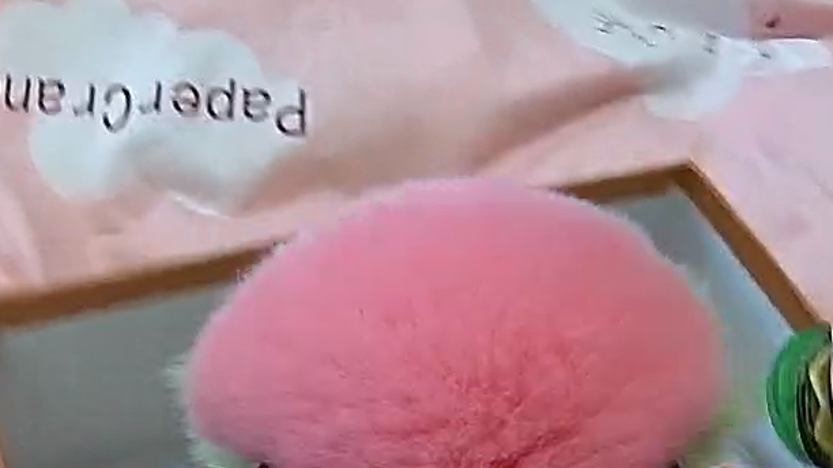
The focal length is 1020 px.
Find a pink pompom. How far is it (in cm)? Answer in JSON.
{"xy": [466, 374], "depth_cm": 12.2}
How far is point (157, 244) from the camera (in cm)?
46.9
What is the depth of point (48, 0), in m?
0.485
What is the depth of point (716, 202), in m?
0.415
